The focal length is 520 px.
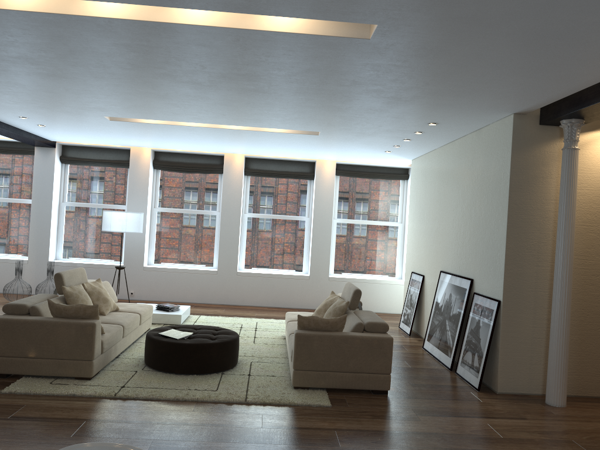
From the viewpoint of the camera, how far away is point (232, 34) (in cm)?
373

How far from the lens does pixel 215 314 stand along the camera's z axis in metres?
9.25

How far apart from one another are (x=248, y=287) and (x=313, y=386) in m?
5.31

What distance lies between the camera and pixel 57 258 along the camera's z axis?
1048 centimetres

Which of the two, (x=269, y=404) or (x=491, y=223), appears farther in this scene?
(x=491, y=223)

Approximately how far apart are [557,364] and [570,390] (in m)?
0.62

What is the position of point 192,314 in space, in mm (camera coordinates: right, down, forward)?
(-1884, 1566, 9106)

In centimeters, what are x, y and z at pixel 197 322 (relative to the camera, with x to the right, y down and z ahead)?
(-163, 156, 829)

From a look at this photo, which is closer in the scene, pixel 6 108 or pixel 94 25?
pixel 94 25

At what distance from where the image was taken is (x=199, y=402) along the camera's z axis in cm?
471

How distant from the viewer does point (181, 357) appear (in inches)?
214

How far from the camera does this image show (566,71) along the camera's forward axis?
409cm

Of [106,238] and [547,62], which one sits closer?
[547,62]

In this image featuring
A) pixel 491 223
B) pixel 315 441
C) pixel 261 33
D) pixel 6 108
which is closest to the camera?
pixel 261 33

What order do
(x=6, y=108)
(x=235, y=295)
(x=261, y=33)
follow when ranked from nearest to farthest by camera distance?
(x=261, y=33) → (x=6, y=108) → (x=235, y=295)

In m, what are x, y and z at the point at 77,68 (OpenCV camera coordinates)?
(-2.08, -1.46, 4.86)

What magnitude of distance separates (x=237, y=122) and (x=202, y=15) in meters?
3.38

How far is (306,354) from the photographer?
5195 millimetres

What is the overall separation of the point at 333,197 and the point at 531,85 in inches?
242

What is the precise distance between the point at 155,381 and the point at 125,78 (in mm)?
3011

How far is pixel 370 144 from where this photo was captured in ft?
26.6

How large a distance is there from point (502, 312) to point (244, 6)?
4107mm

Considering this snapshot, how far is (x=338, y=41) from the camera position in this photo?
374 cm
